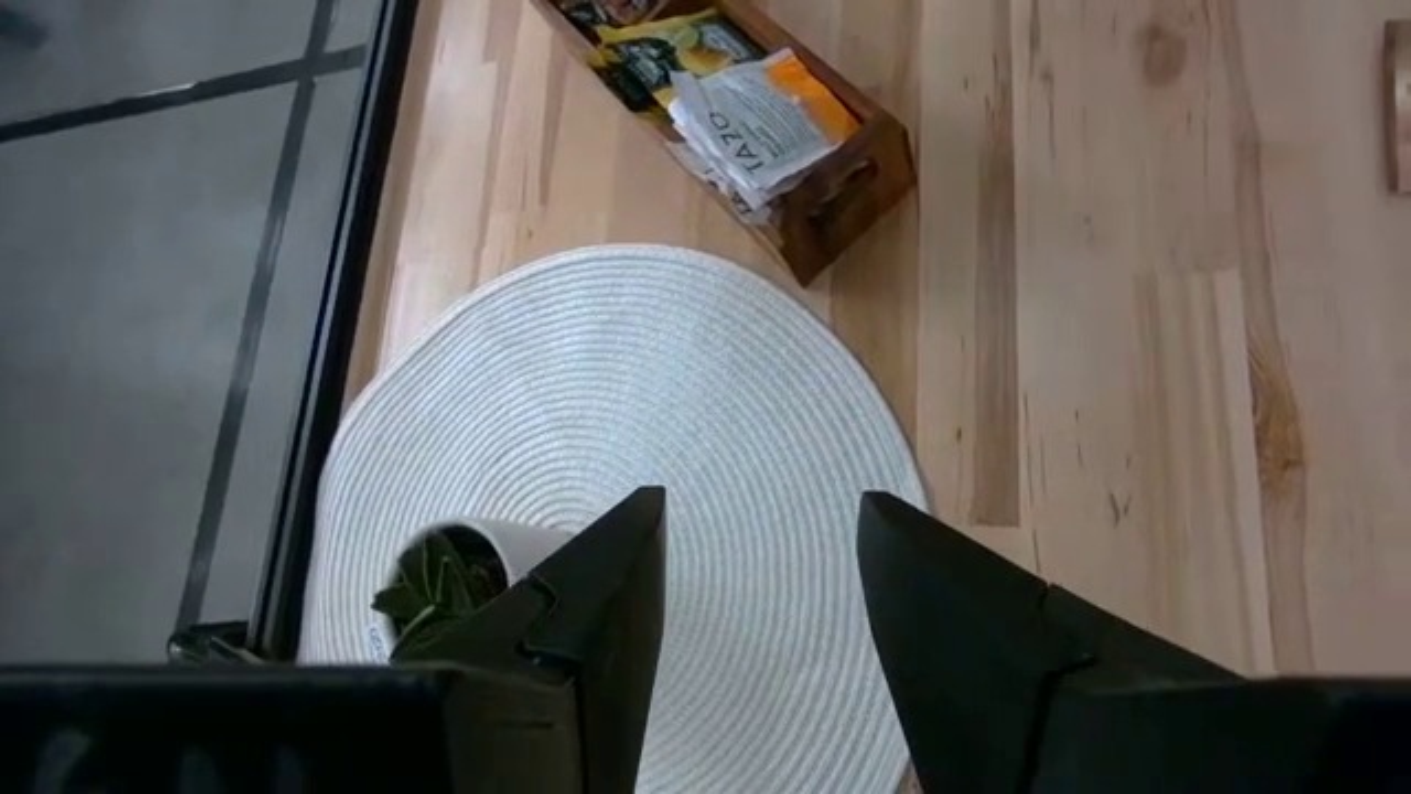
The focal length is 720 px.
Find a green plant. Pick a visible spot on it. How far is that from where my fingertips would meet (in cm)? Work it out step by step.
Where the fingertips would meet: pixel (776, 528), depth: about 11.0 cm
Green plant: pixel (448, 581), depth: about 30.5 cm
Forward = object depth - fingertip depth = 30.5 - 11.0 = 19.5 cm
Right of the fingertips: about -12.2 cm
Down from the fingertips: about 5.7 cm
Total distance = sqrt(forward^2 + right^2 + down^2) = sqrt(19.5^2 + (-12.2)^2 + 5.7^2) = 23.7 cm
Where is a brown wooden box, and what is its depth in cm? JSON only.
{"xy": [860, 179], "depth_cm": 33.1}
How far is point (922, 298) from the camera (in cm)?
34.5
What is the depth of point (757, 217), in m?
0.32
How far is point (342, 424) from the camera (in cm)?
45.5
